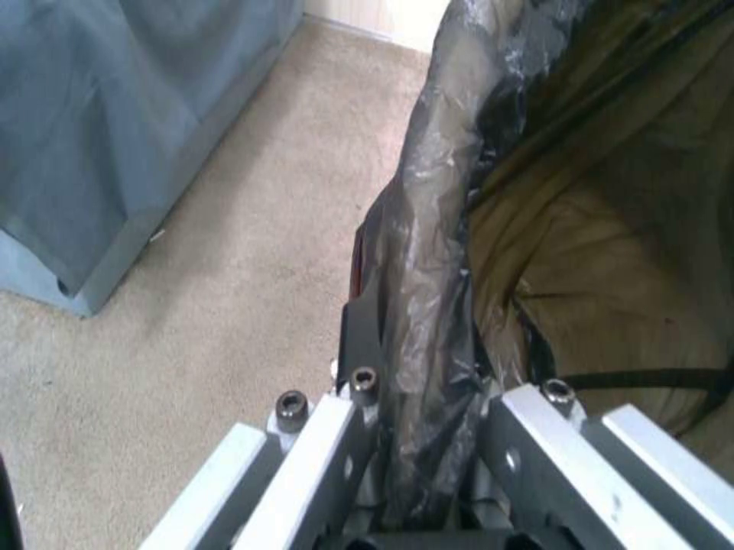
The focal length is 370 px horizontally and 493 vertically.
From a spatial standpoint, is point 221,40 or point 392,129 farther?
point 392,129

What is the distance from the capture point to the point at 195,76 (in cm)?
40.0

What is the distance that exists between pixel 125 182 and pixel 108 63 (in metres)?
0.071

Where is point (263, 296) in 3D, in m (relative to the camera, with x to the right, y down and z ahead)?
(-0.126, 0.014, 0.464)

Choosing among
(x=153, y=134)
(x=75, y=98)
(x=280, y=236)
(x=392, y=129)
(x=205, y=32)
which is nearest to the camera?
(x=75, y=98)

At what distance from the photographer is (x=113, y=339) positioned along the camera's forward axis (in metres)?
0.404

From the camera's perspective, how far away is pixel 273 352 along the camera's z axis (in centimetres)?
43.0

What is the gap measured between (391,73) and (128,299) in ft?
2.029

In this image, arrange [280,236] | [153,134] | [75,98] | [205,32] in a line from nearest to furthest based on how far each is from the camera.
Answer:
[75,98] → [153,134] → [205,32] → [280,236]

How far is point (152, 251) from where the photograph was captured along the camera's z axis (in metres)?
0.473

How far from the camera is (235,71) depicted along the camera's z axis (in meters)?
0.498

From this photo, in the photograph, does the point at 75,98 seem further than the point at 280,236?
No

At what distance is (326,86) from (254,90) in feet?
0.458

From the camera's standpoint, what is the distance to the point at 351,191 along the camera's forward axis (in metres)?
0.590

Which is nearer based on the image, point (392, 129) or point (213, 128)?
point (213, 128)

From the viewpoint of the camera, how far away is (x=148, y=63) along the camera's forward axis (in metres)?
0.322

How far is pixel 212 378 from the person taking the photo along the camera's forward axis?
1.316 ft

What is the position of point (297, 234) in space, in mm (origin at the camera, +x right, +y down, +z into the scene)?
(-95, -50, 525)

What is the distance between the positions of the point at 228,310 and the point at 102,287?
13.3 cm

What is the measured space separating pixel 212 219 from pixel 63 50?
275 millimetres

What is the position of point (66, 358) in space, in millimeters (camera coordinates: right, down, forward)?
(-312, 60, 386)

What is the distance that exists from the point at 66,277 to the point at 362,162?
1.443 feet

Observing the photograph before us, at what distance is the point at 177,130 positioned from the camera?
0.376m
